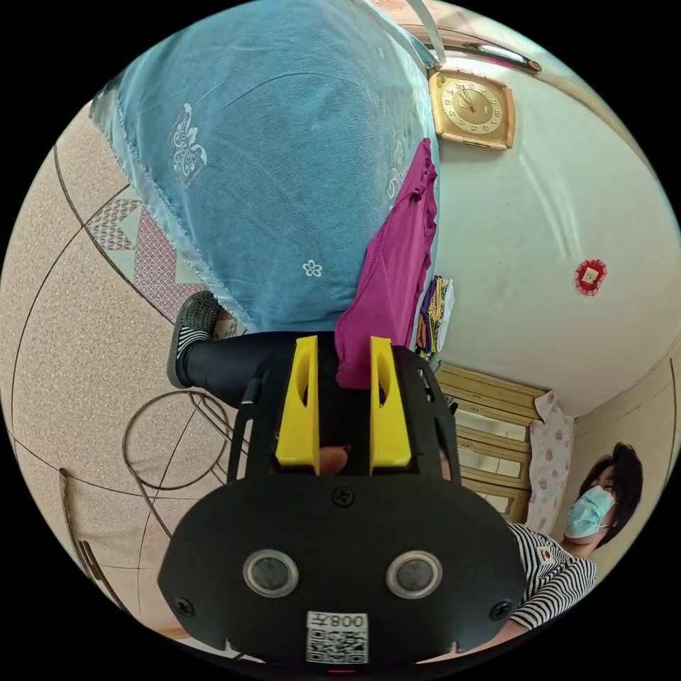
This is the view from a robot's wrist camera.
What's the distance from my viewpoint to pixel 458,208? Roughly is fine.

Around 93 cm.

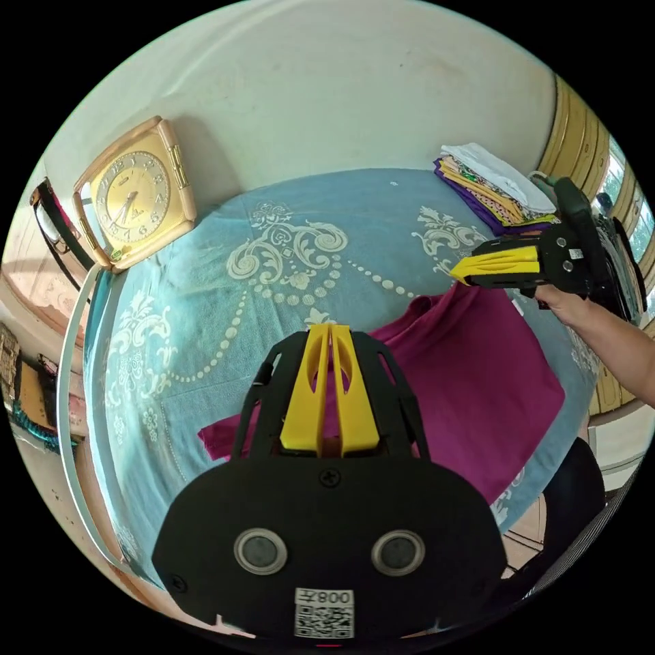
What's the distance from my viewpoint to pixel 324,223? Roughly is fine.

Around 44 cm.

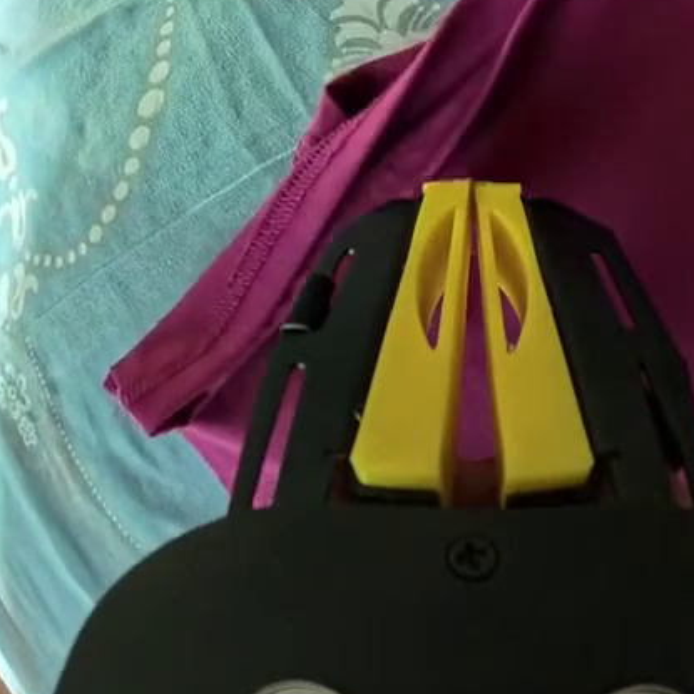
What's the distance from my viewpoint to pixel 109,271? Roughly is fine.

Around 30 cm.

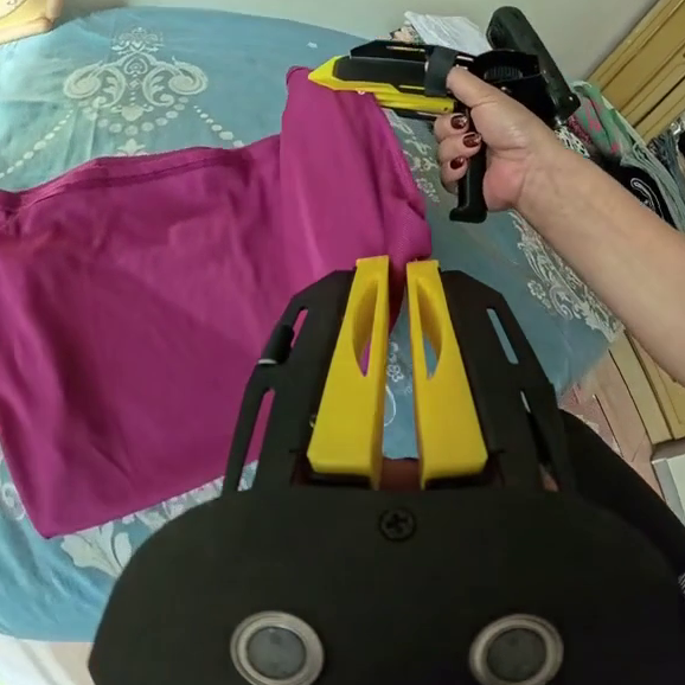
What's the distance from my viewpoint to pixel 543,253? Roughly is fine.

Around 63 cm.

